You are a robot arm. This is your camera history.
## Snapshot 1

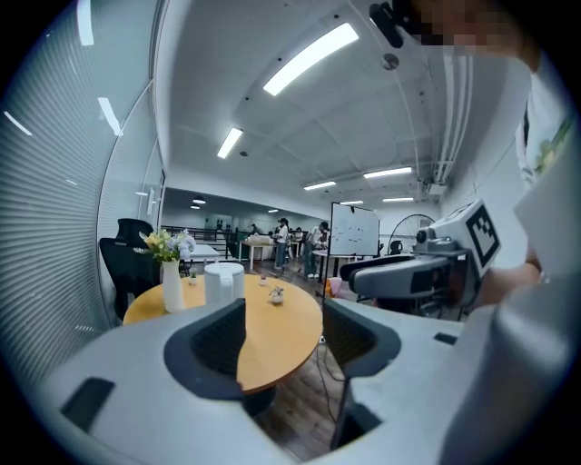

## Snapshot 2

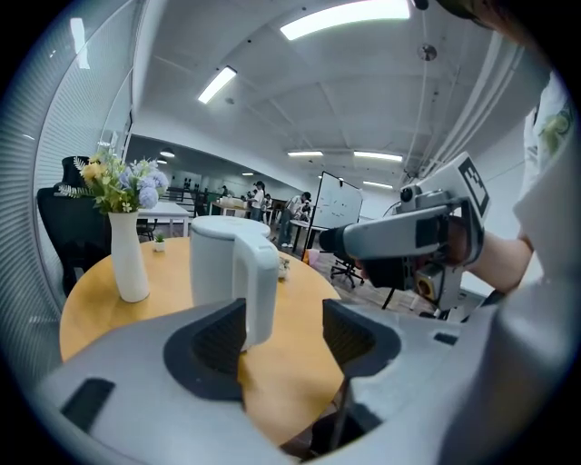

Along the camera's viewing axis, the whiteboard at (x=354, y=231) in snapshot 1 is 2.16 meters out.
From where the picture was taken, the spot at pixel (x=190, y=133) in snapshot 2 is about 2.44 meters away.
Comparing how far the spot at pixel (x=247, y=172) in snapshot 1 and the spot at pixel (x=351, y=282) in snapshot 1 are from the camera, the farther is the spot at pixel (x=247, y=172) in snapshot 1.
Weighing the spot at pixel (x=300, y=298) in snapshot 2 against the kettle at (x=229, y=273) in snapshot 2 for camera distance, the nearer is the kettle at (x=229, y=273) in snapshot 2.
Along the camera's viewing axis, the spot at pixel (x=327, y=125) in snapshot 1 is 2.47 meters out.
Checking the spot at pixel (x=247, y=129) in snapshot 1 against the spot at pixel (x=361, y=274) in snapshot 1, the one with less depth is the spot at pixel (x=361, y=274) in snapshot 1.
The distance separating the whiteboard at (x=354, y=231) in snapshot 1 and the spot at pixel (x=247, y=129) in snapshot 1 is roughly 3.23 meters.
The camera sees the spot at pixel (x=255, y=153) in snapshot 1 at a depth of 3.69 meters.
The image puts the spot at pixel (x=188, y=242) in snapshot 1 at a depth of 0.51 meters.
